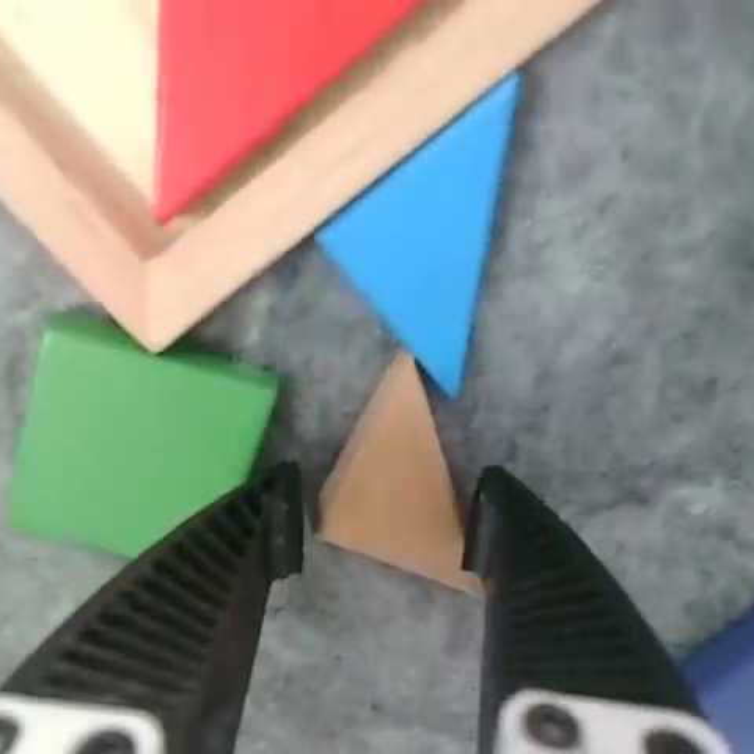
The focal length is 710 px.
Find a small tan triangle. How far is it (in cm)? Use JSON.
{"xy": [395, 483], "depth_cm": 12.1}
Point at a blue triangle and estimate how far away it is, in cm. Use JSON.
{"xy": [435, 250], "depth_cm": 10.5}
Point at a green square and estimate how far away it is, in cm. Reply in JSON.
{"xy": [142, 457], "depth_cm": 11.4}
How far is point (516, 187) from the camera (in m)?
0.112
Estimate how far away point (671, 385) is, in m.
0.125
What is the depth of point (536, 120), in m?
0.108
